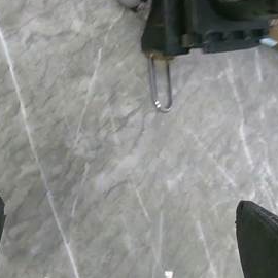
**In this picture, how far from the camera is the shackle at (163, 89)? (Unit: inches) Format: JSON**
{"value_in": 15.3}

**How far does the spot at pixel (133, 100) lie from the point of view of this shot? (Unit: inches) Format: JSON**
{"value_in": 14.6}

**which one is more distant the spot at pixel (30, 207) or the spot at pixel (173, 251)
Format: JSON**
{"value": "spot at pixel (173, 251)"}

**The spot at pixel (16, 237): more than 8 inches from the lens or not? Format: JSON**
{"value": true}

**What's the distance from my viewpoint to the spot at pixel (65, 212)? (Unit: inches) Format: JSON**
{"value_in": 12.4}

